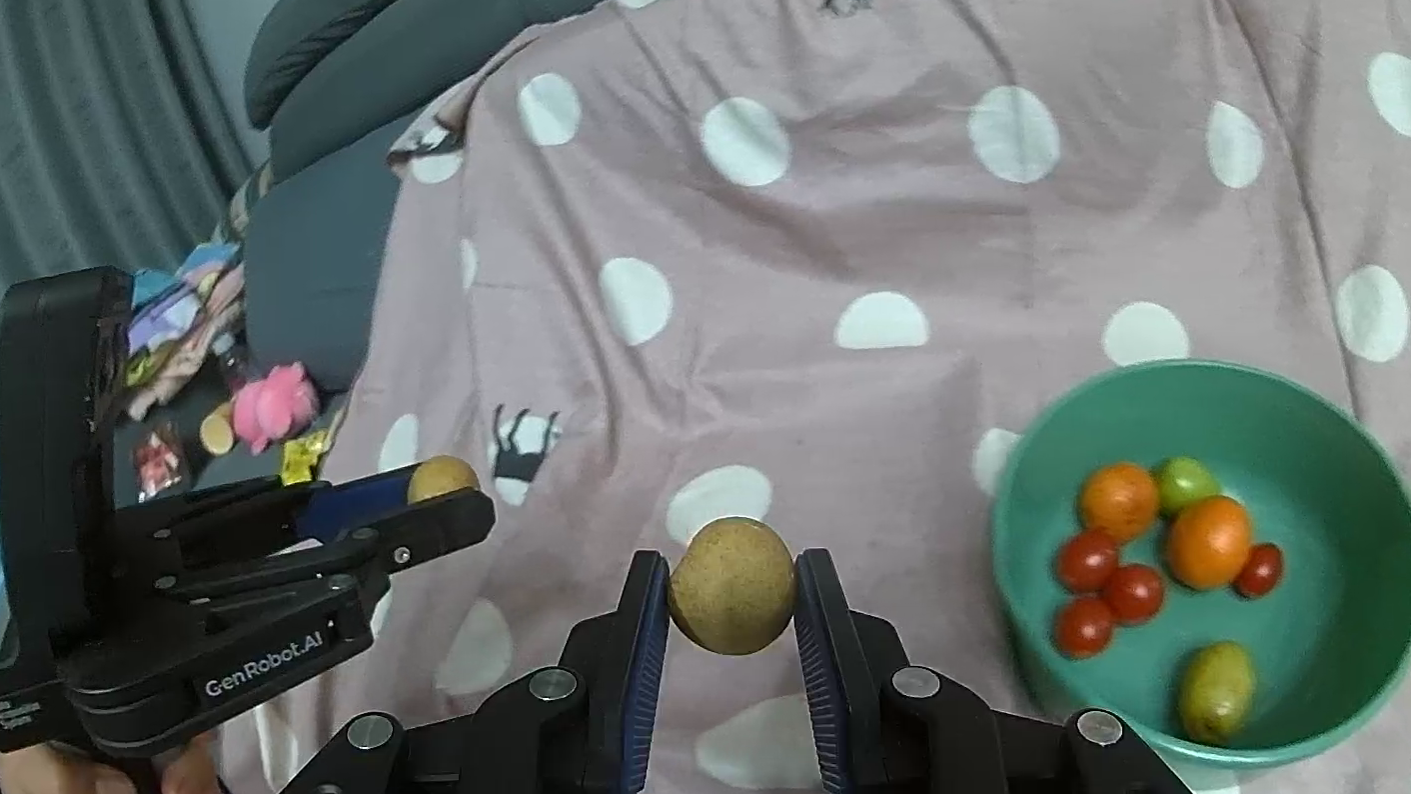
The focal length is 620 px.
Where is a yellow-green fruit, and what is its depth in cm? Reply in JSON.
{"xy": [731, 591], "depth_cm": 10.9}
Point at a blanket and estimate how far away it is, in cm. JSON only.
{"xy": [770, 235], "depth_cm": 46.9}
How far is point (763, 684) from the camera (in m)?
0.28
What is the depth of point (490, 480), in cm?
44.9
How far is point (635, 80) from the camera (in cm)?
45.0
